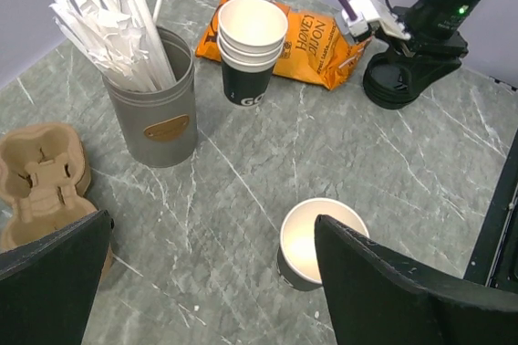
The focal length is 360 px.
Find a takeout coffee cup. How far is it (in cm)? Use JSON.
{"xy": [297, 267], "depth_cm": 34.7}
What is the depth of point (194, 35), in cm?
63.2
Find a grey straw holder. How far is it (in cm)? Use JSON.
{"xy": [158, 122], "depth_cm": 41.4}
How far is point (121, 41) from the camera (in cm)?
31.0
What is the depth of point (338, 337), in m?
0.118
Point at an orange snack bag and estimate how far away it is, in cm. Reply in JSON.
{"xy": [318, 56], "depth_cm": 58.7}
